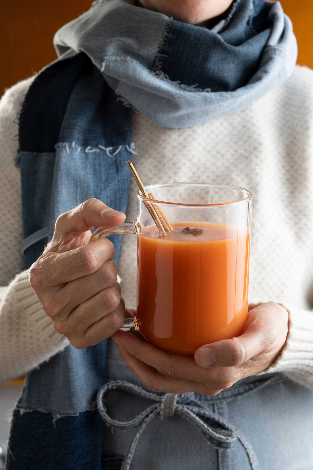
Before I go further, how long is the glass rim at 198,184? Roughly is fine.
Answer: 86 mm.
Depth to the glass rim at 198,184, please. Roughly is fine.
Answer: 421 mm.
